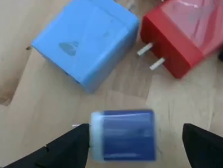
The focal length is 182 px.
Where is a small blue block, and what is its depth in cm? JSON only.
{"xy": [123, 135], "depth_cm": 9.4}
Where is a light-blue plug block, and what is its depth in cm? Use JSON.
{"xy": [84, 39], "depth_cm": 10.6}
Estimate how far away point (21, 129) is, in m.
0.129
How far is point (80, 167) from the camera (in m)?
0.087
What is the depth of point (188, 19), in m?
0.108
